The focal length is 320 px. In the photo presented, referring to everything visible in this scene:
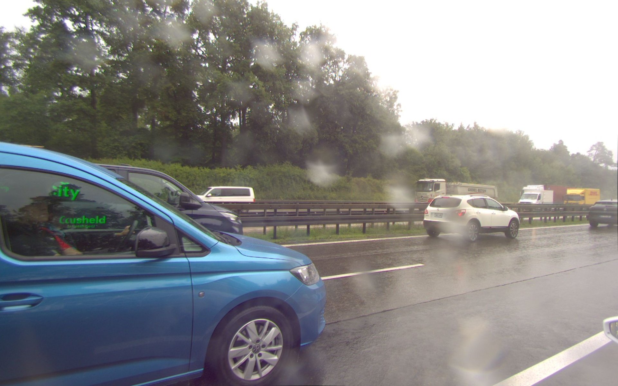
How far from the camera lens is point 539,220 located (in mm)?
20454

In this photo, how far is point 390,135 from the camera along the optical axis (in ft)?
236

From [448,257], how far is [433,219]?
4.46ft

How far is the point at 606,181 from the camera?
1153cm

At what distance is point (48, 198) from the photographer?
6.27 feet

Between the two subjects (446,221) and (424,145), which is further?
(424,145)

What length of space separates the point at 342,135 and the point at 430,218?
4482 centimetres

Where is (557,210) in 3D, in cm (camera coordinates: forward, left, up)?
(2135, -1662, -99)

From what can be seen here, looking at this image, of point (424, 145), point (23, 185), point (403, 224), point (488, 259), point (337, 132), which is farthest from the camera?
point (424, 145)

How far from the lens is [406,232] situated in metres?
12.1

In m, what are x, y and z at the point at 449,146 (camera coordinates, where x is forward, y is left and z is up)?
(79.14, -34.38, 11.66)

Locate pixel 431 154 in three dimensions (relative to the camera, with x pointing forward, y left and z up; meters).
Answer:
(71.40, -27.02, 8.83)

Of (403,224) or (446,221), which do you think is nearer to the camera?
(446,221)

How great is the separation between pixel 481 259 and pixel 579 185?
5700cm

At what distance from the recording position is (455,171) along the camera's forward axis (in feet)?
247

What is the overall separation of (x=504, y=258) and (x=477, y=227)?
5.74 feet

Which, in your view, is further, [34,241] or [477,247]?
[477,247]

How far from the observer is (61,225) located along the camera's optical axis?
1.85 meters

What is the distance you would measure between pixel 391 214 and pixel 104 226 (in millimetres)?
12317

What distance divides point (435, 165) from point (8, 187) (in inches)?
2957

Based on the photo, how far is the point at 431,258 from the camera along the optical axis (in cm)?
1100

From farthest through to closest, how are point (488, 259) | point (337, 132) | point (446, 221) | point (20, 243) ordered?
point (337, 132), point (488, 259), point (446, 221), point (20, 243)

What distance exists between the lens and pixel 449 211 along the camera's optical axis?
1072cm
